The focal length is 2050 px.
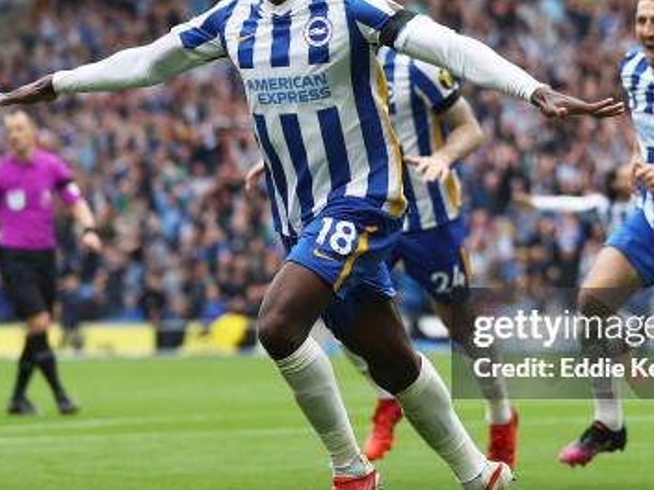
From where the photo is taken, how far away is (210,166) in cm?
3601

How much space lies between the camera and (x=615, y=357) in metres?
11.7

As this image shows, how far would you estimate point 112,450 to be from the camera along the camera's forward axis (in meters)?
13.5

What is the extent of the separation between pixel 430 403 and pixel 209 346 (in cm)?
2275

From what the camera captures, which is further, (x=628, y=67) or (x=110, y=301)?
(x=110, y=301)

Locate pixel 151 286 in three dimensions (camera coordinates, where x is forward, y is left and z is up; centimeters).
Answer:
(3220, 275, -65)

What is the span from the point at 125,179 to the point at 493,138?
7444mm

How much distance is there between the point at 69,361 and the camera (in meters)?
29.6

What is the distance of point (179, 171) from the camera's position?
35800 mm

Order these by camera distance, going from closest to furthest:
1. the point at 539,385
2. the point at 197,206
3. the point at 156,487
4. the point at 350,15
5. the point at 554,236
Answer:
the point at 350,15 → the point at 156,487 → the point at 539,385 → the point at 554,236 → the point at 197,206

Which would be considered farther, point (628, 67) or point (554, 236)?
point (554, 236)

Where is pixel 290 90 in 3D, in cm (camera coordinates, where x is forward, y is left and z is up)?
(827, 15, 63)

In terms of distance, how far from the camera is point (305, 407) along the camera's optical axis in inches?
328

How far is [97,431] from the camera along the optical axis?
49.9 ft

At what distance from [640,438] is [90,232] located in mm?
4834

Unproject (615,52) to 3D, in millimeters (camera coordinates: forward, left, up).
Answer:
(33232, -4689, 3121)

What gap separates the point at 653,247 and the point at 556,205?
296 inches

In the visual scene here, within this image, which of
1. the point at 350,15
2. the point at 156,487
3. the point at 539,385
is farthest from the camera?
the point at 539,385

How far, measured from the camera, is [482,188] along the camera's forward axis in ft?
101

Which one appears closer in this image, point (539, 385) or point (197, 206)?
point (539, 385)

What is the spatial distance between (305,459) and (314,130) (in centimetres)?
459

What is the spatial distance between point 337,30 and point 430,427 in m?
1.65

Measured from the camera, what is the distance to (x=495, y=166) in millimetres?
31010
